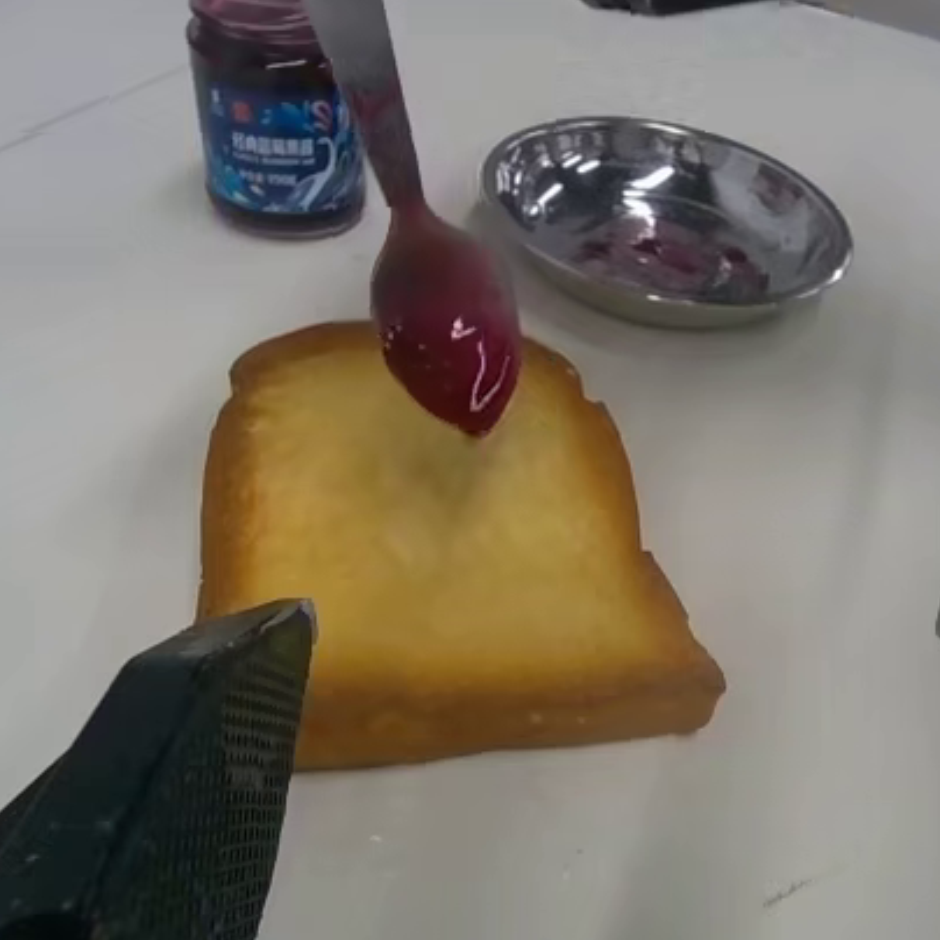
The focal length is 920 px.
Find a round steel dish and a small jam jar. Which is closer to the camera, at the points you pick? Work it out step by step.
Round steel dish: pixel (668, 215), depth ≈ 36.1 cm
Small jam jar: pixel (271, 112), depth ≈ 28.6 cm
Compare the depths: 28.6 < 36.1
Closer to the camera: small jam jar
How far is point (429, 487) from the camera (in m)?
0.220
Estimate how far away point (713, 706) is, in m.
0.201
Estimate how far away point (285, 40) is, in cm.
27.4
